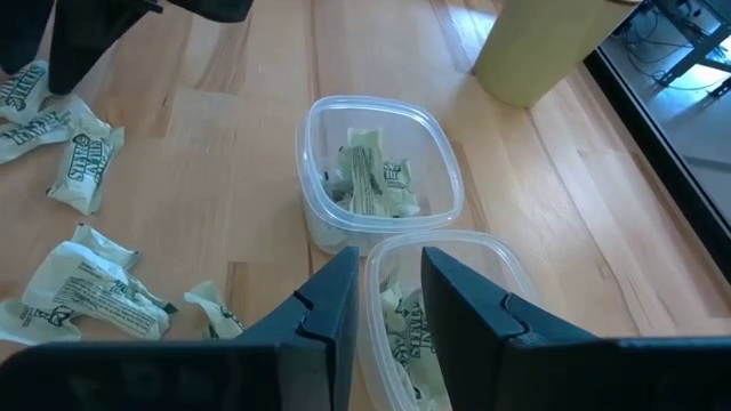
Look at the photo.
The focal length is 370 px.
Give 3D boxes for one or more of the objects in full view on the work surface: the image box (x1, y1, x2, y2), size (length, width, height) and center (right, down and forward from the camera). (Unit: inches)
clear plastic container: [297, 96, 465, 256]; [3.5, 3.5, 2.2]; [0.1, -0.3, 8.5] in

